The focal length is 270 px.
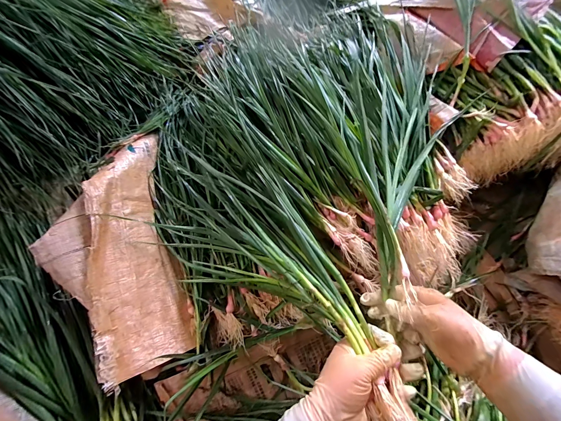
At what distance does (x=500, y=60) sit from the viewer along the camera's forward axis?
519 millimetres

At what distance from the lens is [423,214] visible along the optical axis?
46.2 centimetres

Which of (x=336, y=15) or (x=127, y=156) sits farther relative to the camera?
(x=336, y=15)

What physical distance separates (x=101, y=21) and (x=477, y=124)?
86.8cm

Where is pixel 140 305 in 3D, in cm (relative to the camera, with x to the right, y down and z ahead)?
(-25.2, 17.1, 48.7)

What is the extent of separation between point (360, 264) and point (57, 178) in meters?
0.64

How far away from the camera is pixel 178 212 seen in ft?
1.91

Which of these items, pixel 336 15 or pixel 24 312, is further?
pixel 336 15

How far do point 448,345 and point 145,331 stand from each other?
461 millimetres

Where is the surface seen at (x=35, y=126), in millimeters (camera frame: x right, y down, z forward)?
(-479, -164, 529)

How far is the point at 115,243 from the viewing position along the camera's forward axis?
0.50m

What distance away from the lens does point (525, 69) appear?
0.50 m

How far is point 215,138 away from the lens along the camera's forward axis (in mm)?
581

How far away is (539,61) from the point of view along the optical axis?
19.82 inches

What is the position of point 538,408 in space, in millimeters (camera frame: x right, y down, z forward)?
(233, 178, 243)

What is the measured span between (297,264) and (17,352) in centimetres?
53.5

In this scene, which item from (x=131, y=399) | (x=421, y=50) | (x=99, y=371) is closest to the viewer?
(x=99, y=371)

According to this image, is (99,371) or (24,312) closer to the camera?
(99,371)

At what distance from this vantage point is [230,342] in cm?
45.6

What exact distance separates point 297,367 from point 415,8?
2.668ft

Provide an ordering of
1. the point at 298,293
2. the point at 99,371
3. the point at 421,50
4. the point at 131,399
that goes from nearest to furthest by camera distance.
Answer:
the point at 298,293, the point at 99,371, the point at 131,399, the point at 421,50

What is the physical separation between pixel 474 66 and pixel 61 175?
2.882ft

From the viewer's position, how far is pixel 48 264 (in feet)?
1.53
